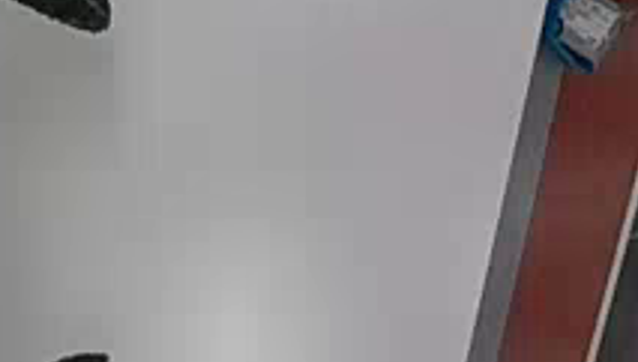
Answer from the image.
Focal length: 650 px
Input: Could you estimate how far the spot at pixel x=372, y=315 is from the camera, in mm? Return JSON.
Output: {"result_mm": 404}
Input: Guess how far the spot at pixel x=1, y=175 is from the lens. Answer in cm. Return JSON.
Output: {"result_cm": 23.9}
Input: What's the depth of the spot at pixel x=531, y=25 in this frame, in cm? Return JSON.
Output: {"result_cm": 43.1}
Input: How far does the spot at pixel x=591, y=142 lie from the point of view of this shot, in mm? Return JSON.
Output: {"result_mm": 2328}
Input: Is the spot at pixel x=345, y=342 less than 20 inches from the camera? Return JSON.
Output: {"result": true}
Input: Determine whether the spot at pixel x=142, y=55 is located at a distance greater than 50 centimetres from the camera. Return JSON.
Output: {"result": false}
